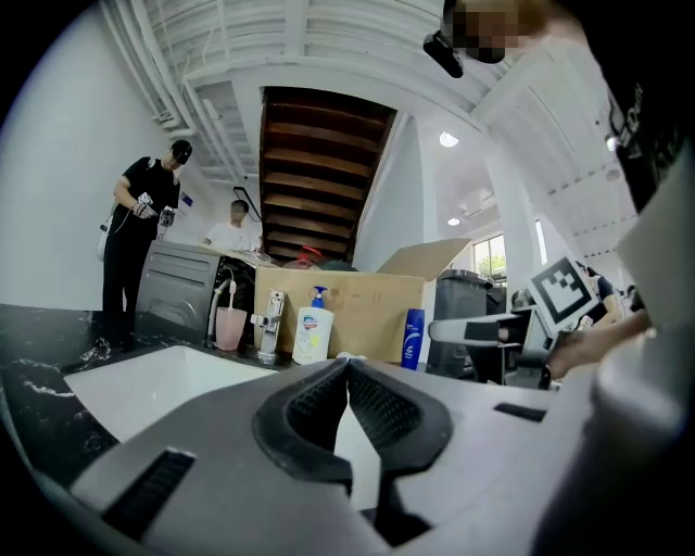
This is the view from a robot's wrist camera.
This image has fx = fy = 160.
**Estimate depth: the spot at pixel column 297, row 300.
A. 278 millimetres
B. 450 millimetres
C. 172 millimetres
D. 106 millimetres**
B.

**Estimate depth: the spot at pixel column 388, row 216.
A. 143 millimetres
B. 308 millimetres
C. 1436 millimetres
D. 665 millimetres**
C.

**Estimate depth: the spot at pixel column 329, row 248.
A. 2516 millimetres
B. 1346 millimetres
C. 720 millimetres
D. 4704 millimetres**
A.

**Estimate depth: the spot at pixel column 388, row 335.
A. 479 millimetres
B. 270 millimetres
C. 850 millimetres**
A.

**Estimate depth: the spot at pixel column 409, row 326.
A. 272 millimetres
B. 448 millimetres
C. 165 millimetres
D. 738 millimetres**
B.

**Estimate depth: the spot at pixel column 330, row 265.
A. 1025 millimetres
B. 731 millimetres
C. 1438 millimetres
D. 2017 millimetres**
C.

